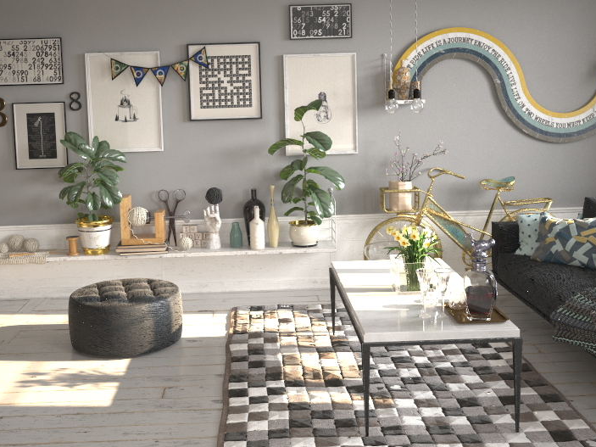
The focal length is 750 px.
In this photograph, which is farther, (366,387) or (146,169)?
(146,169)

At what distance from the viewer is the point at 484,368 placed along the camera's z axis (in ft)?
14.4

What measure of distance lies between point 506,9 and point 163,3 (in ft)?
8.93

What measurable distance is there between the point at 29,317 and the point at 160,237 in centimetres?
112

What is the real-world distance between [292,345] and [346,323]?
565mm

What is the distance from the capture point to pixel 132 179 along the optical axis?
5969 mm

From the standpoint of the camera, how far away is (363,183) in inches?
240

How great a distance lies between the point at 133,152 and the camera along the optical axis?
593cm

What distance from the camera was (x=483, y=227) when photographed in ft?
19.7

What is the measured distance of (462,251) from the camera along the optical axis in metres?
6.24

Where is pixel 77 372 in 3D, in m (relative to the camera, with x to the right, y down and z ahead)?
(-1.29, 0.87, 4.44)

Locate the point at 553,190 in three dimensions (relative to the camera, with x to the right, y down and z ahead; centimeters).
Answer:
(207, -27, 620)

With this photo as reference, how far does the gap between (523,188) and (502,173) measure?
8.6 inches

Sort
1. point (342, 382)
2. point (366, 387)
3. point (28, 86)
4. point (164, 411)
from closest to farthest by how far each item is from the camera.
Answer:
point (366, 387) → point (164, 411) → point (342, 382) → point (28, 86)

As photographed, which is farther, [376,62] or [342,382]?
[376,62]

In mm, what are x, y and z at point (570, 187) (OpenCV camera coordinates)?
(2212, -296, 6200)

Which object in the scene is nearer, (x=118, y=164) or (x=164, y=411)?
(x=164, y=411)

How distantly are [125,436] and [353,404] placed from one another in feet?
3.75

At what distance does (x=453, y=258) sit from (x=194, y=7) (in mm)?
2914

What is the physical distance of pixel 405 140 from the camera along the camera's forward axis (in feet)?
19.8

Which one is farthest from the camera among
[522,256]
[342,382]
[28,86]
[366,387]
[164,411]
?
[28,86]

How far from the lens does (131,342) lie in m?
4.62

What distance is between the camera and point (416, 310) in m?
3.80
